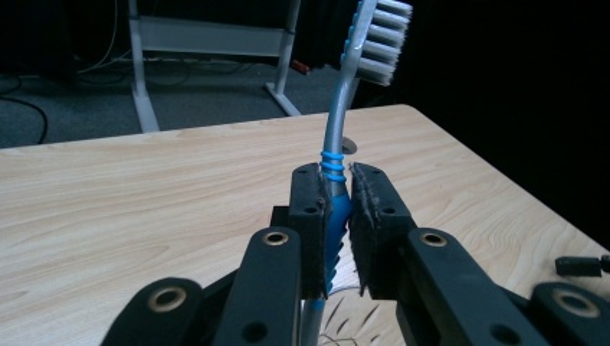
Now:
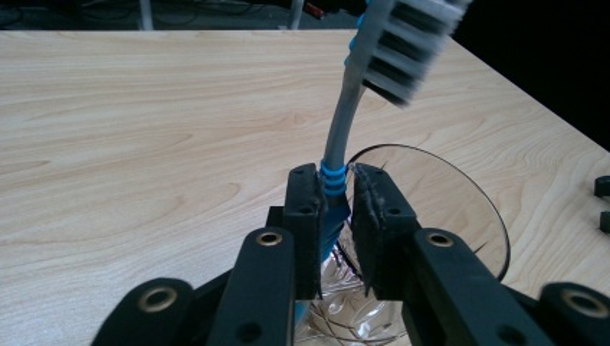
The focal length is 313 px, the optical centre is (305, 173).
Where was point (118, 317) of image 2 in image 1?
on the gripper
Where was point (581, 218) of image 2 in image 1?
hidden
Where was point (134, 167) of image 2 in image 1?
[111, 289]
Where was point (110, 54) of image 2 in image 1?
[95, 163]
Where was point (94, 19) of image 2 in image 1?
[89, 84]
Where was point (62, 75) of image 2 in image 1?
[49, 192]
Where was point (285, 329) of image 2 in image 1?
on the gripper
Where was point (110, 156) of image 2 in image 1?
[88, 279]
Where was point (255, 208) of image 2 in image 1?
hidden
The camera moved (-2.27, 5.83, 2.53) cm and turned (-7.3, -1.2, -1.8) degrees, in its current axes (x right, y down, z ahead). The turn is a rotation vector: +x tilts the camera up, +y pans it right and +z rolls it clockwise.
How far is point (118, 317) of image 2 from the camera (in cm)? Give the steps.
In image 1: it moves with the camera, so can't triangulate
Estimated depth ≈ 5.2 cm
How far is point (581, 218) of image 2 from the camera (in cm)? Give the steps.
In image 1: hidden, so can't triangulate
Estimated depth ≈ 32.2 cm
